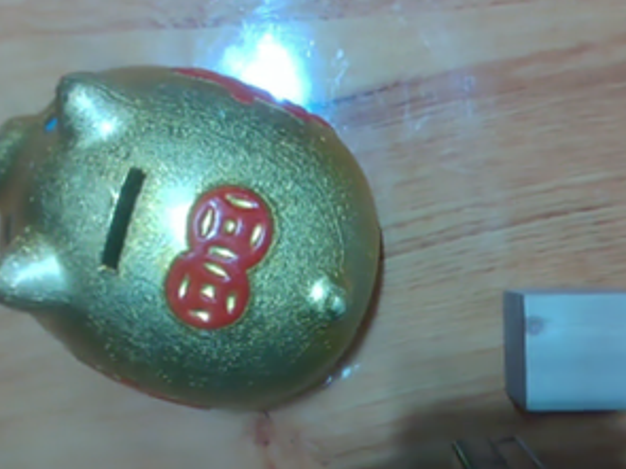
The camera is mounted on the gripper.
i need the depth for pixel (478, 310)
A rough figure will do. Reply in plain English. -> Somewhere near 18 inches.
How far from the camera would you say pixel (525, 90) is? A rough figure will do. Reply in plain English. -> I'd estimate 18 inches.
dist pixel (47, 1) to pixel (478, 310)? A rough figure will do. Reply in plain English. -> Estimated: 10 inches.
I'd like the distance from the camera to pixel (47, 1). A rough figure will do. Reply in plain English. -> It's roughly 18 inches from the lens.
Depth reading at pixel (119, 436)? A rough figure will do. Reply in plain English. -> Approximately 18 inches.
Report the depth value at pixel (561, 102). A rough figure will do. Reply in plain English. -> 18 inches from the camera.
